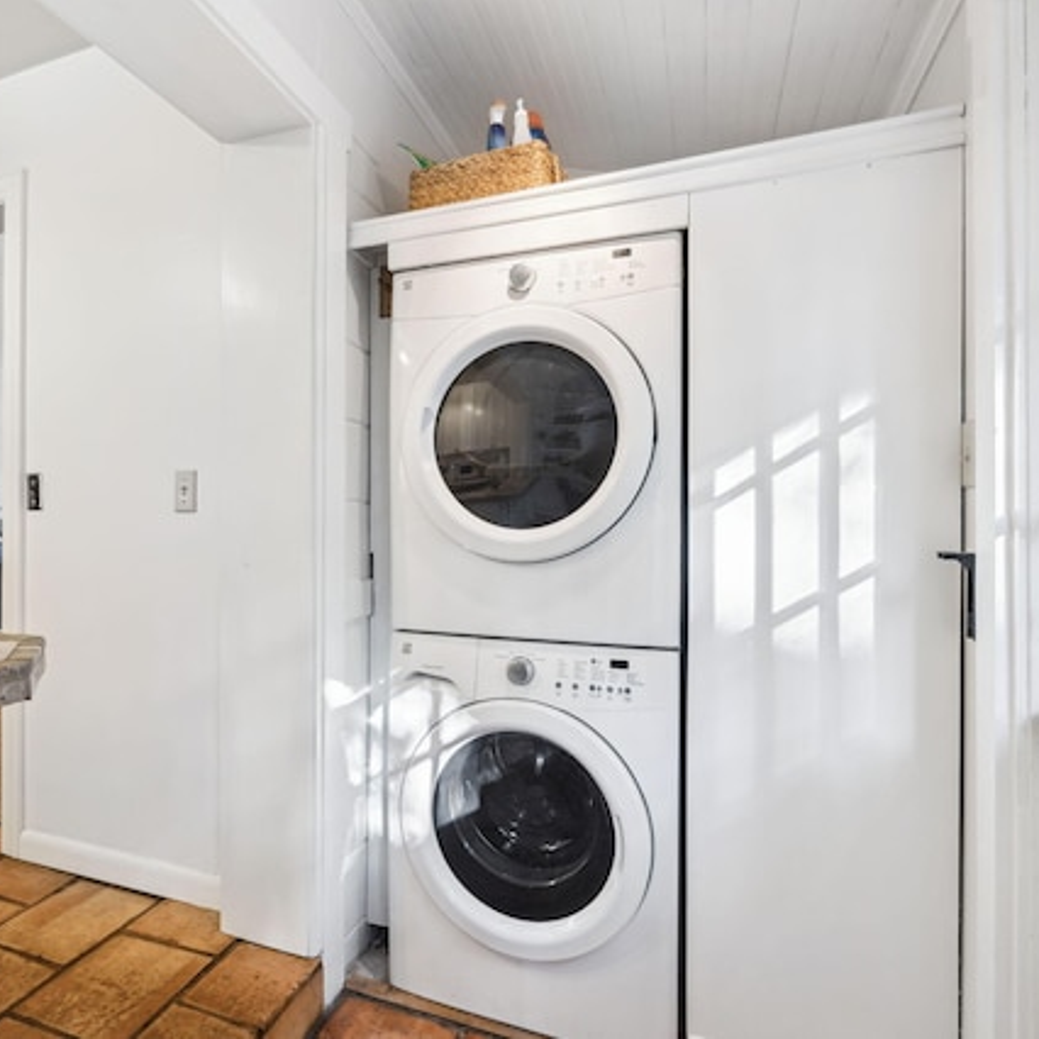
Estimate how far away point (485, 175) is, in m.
1.677
